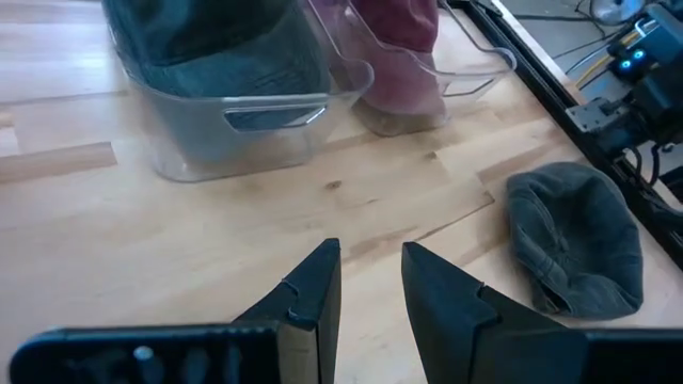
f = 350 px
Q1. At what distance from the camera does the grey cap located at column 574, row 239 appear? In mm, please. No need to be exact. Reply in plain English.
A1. It's roughly 434 mm from the lens.

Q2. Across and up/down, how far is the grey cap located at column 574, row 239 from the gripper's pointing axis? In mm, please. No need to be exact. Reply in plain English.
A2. The gripper should go 280 mm to the right and 145 mm down.

